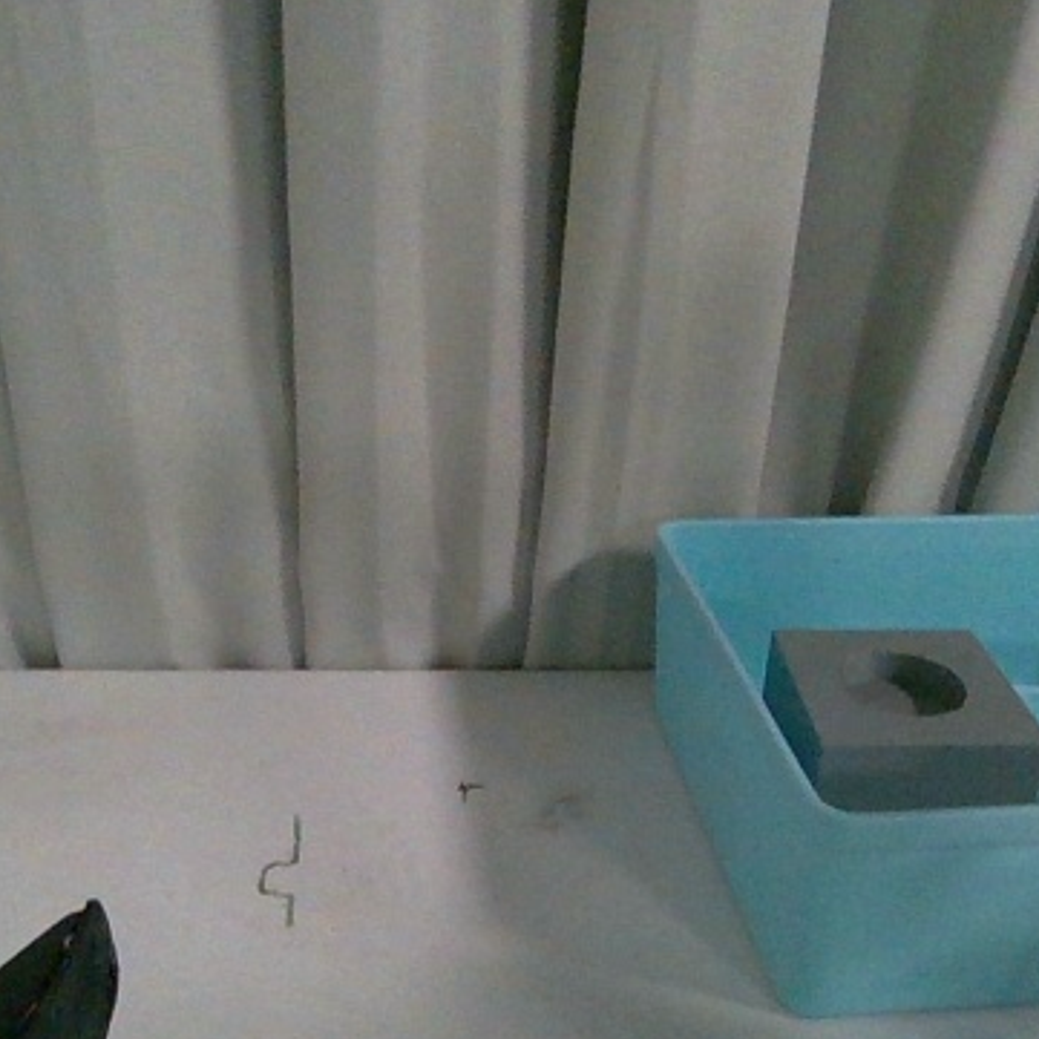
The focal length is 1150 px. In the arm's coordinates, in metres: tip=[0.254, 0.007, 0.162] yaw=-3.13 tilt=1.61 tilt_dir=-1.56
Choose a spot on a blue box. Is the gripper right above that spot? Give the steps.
Blue box: pixel (887, 922)
Spot straight below the gripper: below the image
Error right in the image: about 0.153 m
Error up in the image: about 0.235 m
Image right, in the arm's axes = (cos(yaw), sin(yaw)) = (cos(-3.13), sin(-3.13)) = (-1.000, -0.012)
Image up, in the arm's axes = (-sin(yaw), cos(yaw)) = (0.012, -1.000)
Move = error right * image right + error up * image up = 0.153 * (-1.000, -0.012) + 0.235 * (0.012, -1.000) = (-0.150, -0.237) m
Target = tip + move = (0.254, 0.007) + (-0.150, -0.237) = (0.104, -0.230) m
Distance to move = sqrt((-0.150)^2 + (-0.237)^2) = 0.280 m
Lined up (within 0.02 m)? 0.280 >= 0.02, so no
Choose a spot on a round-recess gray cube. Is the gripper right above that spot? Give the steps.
Round-recess gray cube: pixel (919, 769)
Spot straight below the gripper: below the image
Error right in the image: about 0.171 m
Error up in the image: about 0.279 m
Image right, in the arm's axes = (cos(yaw), sin(yaw)) = (cos(-3.13), sin(-3.13)) = (-1.000, -0.012)
Image up, in the arm's axes = (-sin(yaw), cos(yaw)) = (0.012, -1.000)
Move = error right * image right + error up * image up = 0.171 * (-1.000, -0.012) + 0.279 * (0.012, -1.000) = (-0.168, -0.281) m
Target = tip + move = (0.254, 0.007) + (-0.168, -0.281) = (0.086, -0.274) m
Distance to move = sqrt((-0.168)^2 + (-0.281)^2) = 0.327 m
Lined up (within 0.02 m)? 0.327 >= 0.02, so no
